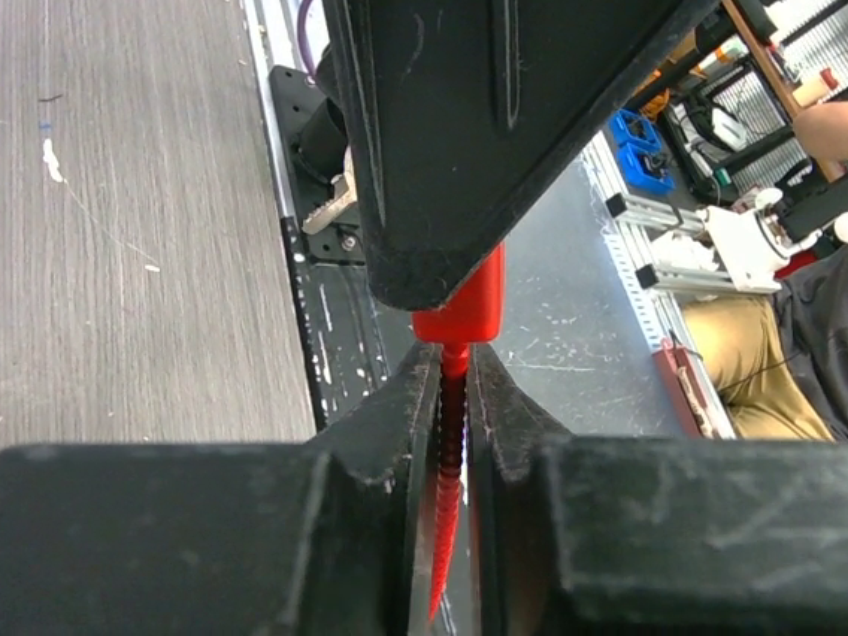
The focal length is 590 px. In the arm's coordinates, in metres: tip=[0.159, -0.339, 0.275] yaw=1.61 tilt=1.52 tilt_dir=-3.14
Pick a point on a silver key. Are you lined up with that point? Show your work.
Silver key: pixel (317, 224)
Where the gripper would land, going straight down: (175, 533)
Gap right in the image: about 0.041 m
Gap up in the image: about 0.237 m
Image right, in the arm's axes = (cos(yaw), sin(yaw)) = (cos(1.61), sin(1.61)) = (-0.039, 0.999)
Image up, in the arm's axes = (-sin(yaw), cos(yaw)) = (-0.999, -0.039)
Move = gap right * image right + gap up * image up = 0.041 * (-0.039, 0.999) + 0.237 * (-0.999, -0.039) = (-0.238, 0.032) m
New position = tip + move = (0.159, -0.339) + (-0.238, 0.032) = (-0.079, -0.307) m
Distance to move = sqrt((-0.238)^2 + 0.032^2) = 0.240 m
Lined up (within 0.02 m)? 0.240 >= 0.02, so no
